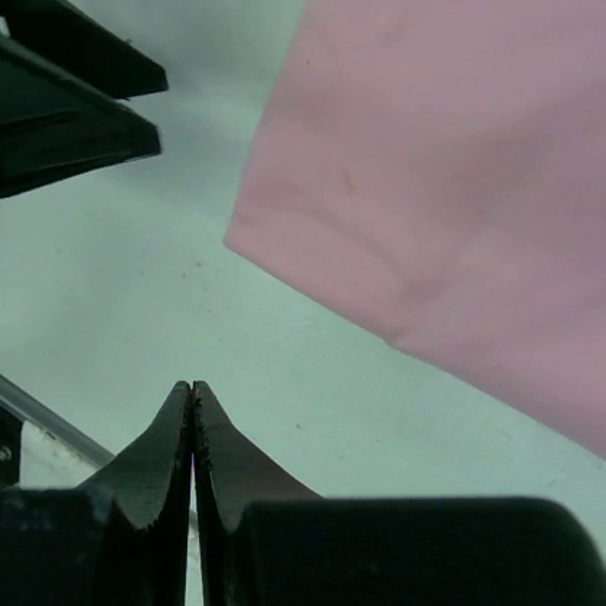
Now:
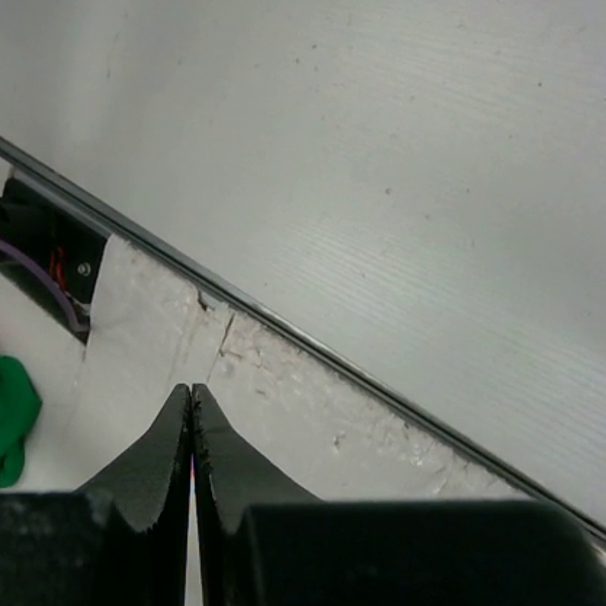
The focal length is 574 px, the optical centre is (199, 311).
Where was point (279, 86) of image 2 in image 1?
[170, 298]
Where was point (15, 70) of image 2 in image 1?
out of view
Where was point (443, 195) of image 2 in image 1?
[354, 439]
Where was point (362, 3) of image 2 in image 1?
[242, 229]
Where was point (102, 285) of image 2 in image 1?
[27, 468]
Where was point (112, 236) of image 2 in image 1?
[27, 421]
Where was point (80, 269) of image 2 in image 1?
[0, 455]
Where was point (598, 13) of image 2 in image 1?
[481, 292]
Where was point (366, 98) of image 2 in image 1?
[263, 329]
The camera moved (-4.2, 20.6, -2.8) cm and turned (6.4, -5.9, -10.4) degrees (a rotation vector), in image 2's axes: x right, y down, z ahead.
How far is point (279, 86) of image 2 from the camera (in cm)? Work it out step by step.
Match in image 1: (170, 298)
Lens distortion: small
With the camera's turn undone = (170, 298) rotated by (-6.4, 5.9, 10.4) degrees = (226, 362)
Shift in y = 362 - 86 = 276 px
Pixels from centre = 362 - 311 = 51 px
Depth = (focal length * move down - pixels from centre * move ahead) / shift = (574 * 20.6 - 51 * (-2.8)) / 276 = (11824.4 - (-142.8)) / 276 = 11967.2 / 276 = 43.4 cm
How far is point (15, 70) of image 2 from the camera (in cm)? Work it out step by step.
Match in image 1: out of view, so can't triangulate
Depth by eye: about 67.1 cm
